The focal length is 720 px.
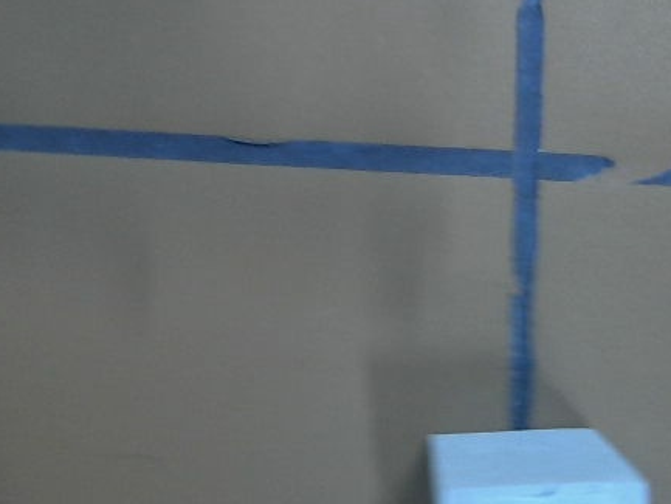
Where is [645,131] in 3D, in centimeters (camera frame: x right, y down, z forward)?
(11.1, -4.3, 25.0)

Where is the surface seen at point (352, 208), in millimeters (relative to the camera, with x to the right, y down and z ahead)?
(6, -16, 260)

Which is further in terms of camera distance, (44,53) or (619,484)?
(44,53)

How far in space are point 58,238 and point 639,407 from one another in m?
0.217

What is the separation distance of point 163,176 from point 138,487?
4.43 inches

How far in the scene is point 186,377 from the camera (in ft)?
0.871

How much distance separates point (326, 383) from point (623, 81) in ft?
0.499

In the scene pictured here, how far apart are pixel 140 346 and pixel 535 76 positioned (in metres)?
0.173

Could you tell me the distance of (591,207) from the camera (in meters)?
0.252

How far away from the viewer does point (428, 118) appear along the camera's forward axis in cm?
25.7

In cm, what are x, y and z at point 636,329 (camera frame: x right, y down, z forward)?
(10.7, 2.8, 25.2)

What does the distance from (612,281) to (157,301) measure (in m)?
0.164

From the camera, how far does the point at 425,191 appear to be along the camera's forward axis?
257mm

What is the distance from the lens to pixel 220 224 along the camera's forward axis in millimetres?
264

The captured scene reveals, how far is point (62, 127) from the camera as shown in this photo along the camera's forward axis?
26.8 cm

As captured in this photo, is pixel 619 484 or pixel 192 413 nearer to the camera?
pixel 619 484

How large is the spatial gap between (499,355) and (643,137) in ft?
0.307

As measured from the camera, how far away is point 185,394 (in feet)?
0.871

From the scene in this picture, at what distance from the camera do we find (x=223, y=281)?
10.39 inches

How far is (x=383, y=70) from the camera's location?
25.8 centimetres
